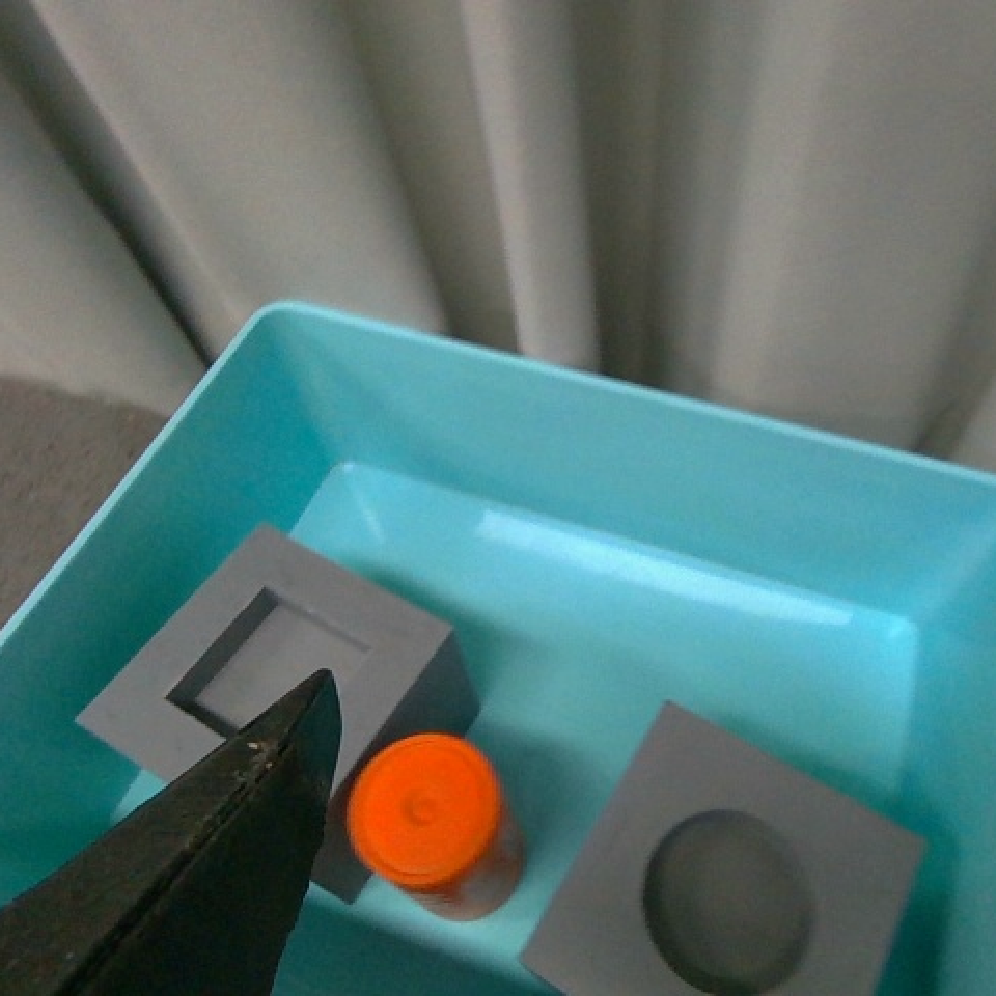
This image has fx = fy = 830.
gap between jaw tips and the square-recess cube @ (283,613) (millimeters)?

Approximately 222 mm.

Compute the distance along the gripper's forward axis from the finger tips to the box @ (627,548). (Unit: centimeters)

Approximately 24 cm.

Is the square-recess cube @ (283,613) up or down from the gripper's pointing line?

Down.

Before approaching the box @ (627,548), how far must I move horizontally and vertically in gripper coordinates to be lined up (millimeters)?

6 mm right and 137 mm down.

